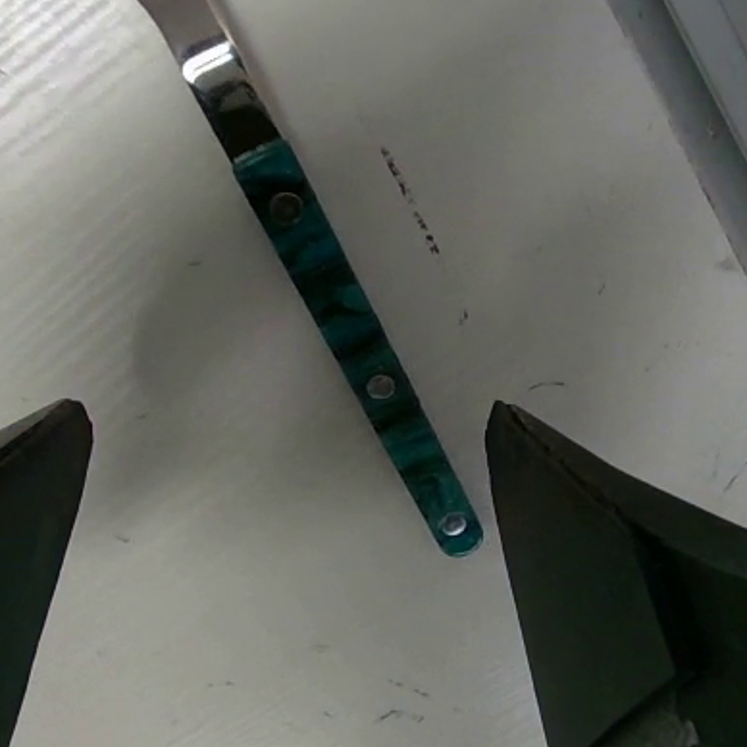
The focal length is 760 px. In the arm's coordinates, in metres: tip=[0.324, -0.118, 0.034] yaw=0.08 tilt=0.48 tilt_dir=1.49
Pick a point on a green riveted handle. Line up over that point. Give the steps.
Green riveted handle: at (345, 328)
Spot straight below the gripper: (281, 364)
Gap right in the picture ≈ 0.013 m
Gap up in the picture ≈ 0.012 m
Picture right, in the arm's axes = (cos(yaw), sin(yaw)) = (cos(0.08), sin(0.08)) = (0.997, 0.080)
Picture up, in the arm's axes = (-sin(yaw), cos(yaw)) = (-0.080, 0.997)
Move = gap right × picture right + gap up × picture up = 0.013 × (0.997, 0.080) + 0.012 × (-0.080, 0.997) = (0.012, 0.013) m
Target = tip + move = (0.324, -0.118) + (0.012, 0.013) = (0.336, -0.105) m
Distance to move = √(0.012² + 0.013²) = 0.018 m
Lined up before the move (within 0.02 m)? 0.018 < 0.02, so yes
